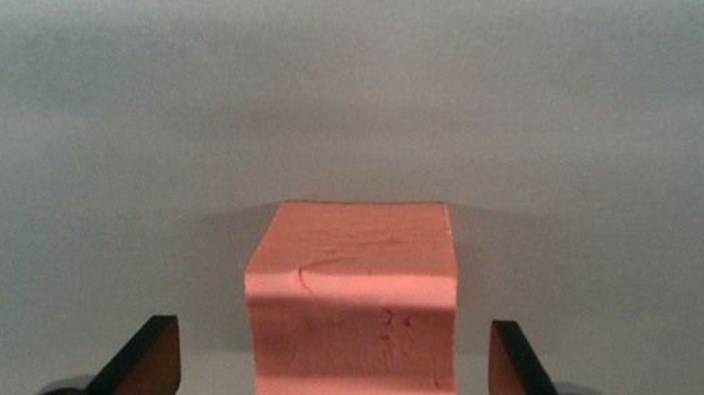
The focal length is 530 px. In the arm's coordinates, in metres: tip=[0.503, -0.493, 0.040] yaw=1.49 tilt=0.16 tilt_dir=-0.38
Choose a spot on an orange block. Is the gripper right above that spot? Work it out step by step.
Orange block: at (352, 342)
Where the gripper would land: (335, 349)
Offset right in the image: about 0.007 m
Offset up in the image: about 0.012 m
Image right, in the arm's axes = (cos(yaw), sin(yaw)) = (cos(1.49), sin(1.49)) = (0.081, 0.997)
Image up, in the arm's axes = (-sin(yaw), cos(yaw)) = (-0.997, 0.081)
Move = offset right * image right + offset up * image up = 0.007 * (0.081, 0.997) + 0.012 * (-0.997, 0.081) = (-0.011, 0.008) m
Target = tip + move = (0.503, -0.493) + (-0.011, 0.008) = (0.492, -0.485) m
Length of the move = sqrt((-0.011)^2 + 0.008^2) = 0.014 m
Lined up (within 0.02 m)? 0.014 < 0.02, so yes
